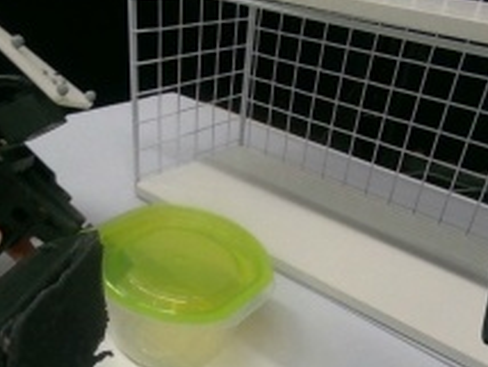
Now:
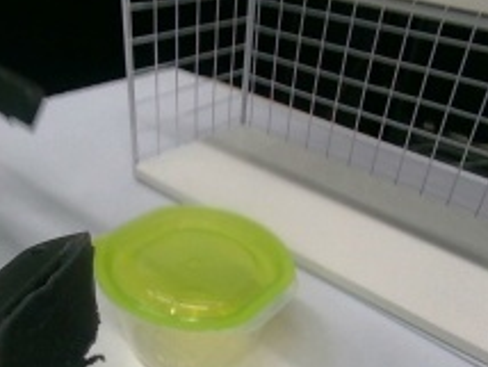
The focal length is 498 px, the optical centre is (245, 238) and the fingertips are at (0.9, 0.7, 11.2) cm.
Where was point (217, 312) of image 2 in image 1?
[196, 307]
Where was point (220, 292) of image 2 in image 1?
[200, 288]
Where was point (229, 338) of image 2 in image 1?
[207, 332]
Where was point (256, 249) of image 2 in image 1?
[237, 250]
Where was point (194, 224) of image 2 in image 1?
[179, 223]
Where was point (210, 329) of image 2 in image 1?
[189, 322]
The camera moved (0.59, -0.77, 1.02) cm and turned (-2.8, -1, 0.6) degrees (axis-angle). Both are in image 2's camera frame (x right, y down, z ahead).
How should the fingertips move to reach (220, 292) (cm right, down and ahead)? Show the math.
In image 1: (200, 288)
Lens distortion: too large to triangulate
Depth ≈ 25.8 cm
Right of the camera = (x - centre x) * depth / focal length = (220 - 245) * 25.8 / 498 = -1.3 cm
Down from the camera = (y - centre y) * depth / focal length = (292 - 238) * 25.8 / 498 = 2.8 cm
Offset = (right, down, depth) - fingertips = (-1.3, 2.8, 25.8) - (0.9, 0.7, 11.2) = (-2.2, 2.1, 14.6) cm
Would closing now pinch that exact spot? no
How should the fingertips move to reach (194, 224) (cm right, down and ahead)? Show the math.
In image 1: (179, 223)
Lens distortion: too large to triangulate
Depth ≈ 30.3 cm
Right of the camera = (x - centre x) * depth / focal length = (194 - 245) * 30.3 / 498 = -3.1 cm
Down from the camera = (y - centre y) * depth / focal length = (224 - 238) * 30.3 / 498 = -0.9 cm
Offset = (right, down, depth) - fingertips = (-3.1, -0.9, 30.3) - (0.9, 0.7, 11.2) = (-4.0, -1.6, 19.1) cm
Would closing now pinch that exact spot? no
